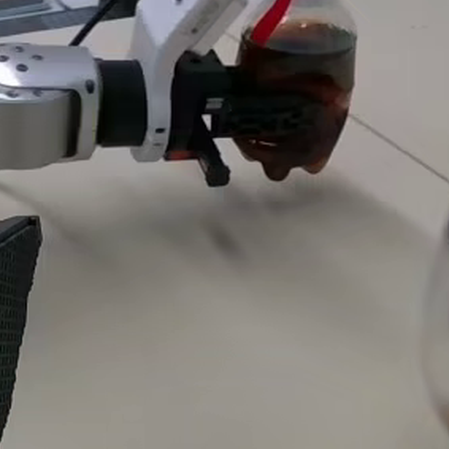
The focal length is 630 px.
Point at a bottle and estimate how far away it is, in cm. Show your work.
Location: (318, 65)
Opposite edges: (239, 54), (354, 60)
Size in the image = sqrt((354 - 239)^2 + (60 - 54)^2) = 115 px
Physical size: about 6.7 cm
Depth = focal length * physical size / size in the image = 630 * 6.7 / 115 = 36.7 cm
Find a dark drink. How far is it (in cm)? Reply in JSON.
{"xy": [276, 69], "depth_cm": 35.3}
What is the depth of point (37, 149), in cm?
33.0
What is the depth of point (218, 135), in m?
0.377
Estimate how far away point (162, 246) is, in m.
0.395
